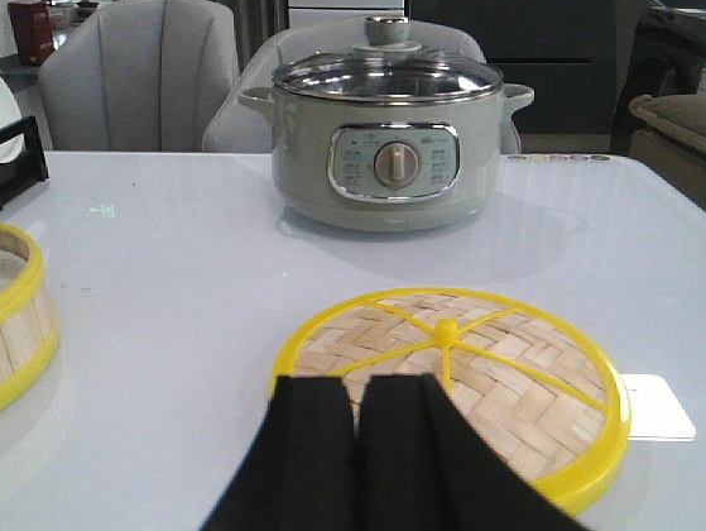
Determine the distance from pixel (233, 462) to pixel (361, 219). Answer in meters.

Around 0.294 m.

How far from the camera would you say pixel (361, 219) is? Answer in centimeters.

Around 59.0 cm.

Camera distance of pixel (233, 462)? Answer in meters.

Around 0.352 m.

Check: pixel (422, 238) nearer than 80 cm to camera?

Yes.

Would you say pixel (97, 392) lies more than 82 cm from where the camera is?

No.

